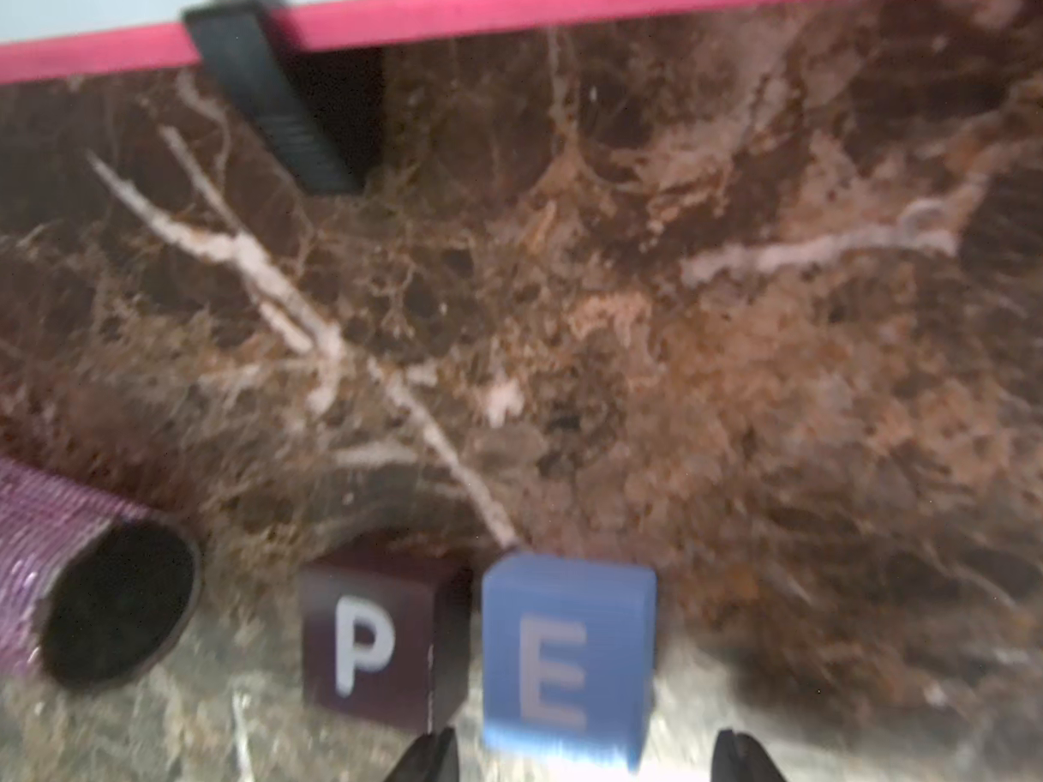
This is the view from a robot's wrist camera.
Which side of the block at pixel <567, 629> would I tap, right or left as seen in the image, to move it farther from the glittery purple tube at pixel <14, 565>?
left

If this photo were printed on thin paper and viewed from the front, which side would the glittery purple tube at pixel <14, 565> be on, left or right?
left

